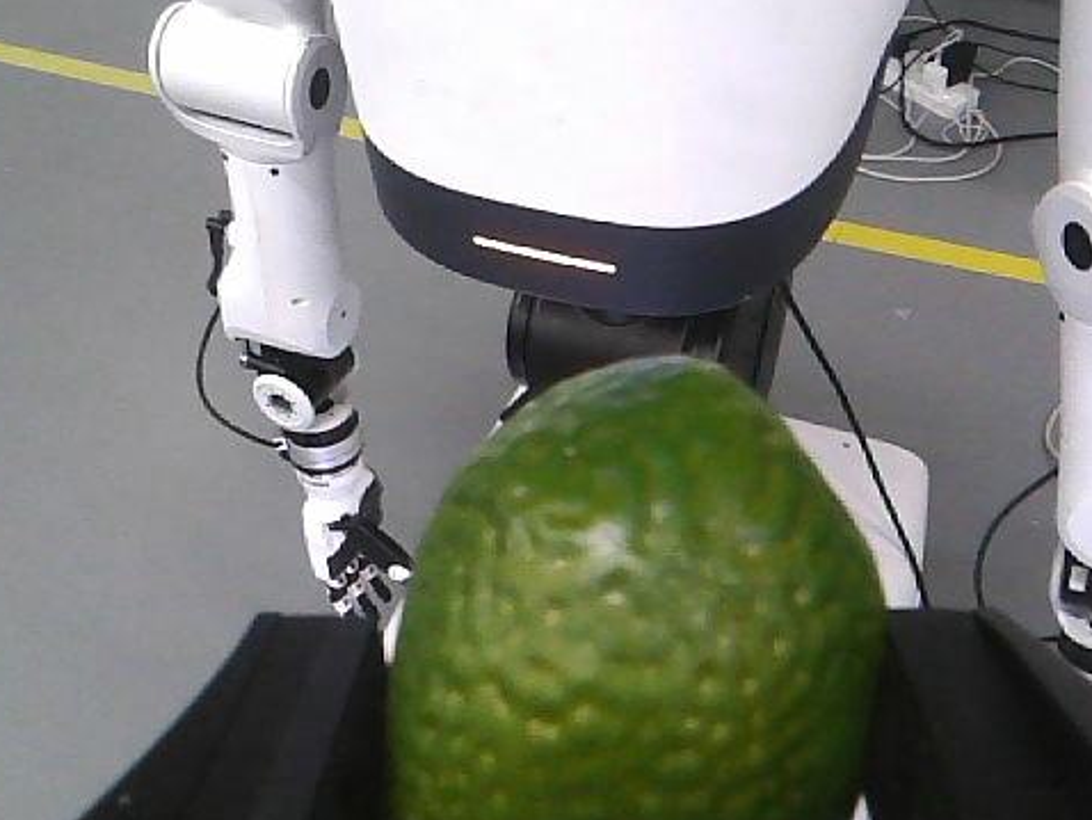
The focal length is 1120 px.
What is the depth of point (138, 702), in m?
1.290
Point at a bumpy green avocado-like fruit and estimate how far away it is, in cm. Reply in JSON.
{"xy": [638, 658], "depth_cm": 10.0}
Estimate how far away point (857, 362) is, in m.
1.655
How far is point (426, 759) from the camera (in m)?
0.107
